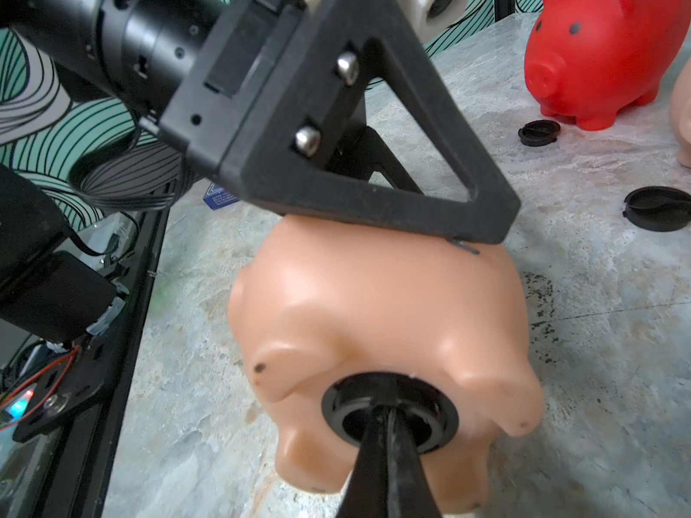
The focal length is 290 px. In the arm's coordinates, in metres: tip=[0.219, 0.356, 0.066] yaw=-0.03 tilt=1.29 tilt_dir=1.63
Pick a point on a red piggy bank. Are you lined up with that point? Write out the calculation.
Red piggy bank: pixel (603, 47)
Where the gripper would land, going straight down: (384, 422)
Error right in the image ≈ 0.165 m
Error up in the image ≈ 0.214 m
Image right, in the arm's axes = (cos(yaw), sin(yaw)) = (cos(-0.03), sin(-0.03)) = (1.000, -0.030)
Image up, in the arm's axes = (-sin(yaw), cos(yaw)) = (0.030, 1.000)
Move = error right · image right + error up · image up = 0.165 · (1.000, -0.030) + 0.214 · (0.030, 1.000) = (0.171, 0.209) m
Goal = tip + move = (0.219, 0.356) + (0.171, 0.209) = (0.390, 0.565) m
Length of the move = √(0.171² + 0.209²) = 0.270 m
Lined up (within 0.02 m)? 0.270 ≥ 0.02, so no
